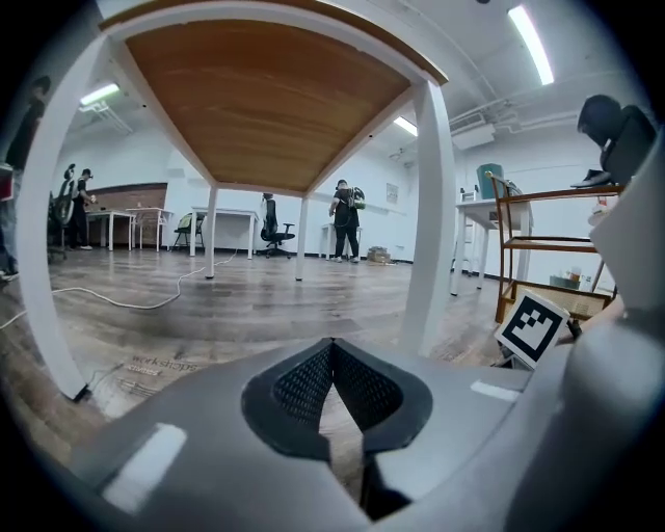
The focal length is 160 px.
From the camera, how far is the leg seen at <430, 207> (cm)?
23.1 centimetres
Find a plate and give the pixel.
Not in frame
please estimate depth for the spot at pixel <382, 296>
I need it in cm.
100.2 centimetres
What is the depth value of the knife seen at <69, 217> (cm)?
Not found
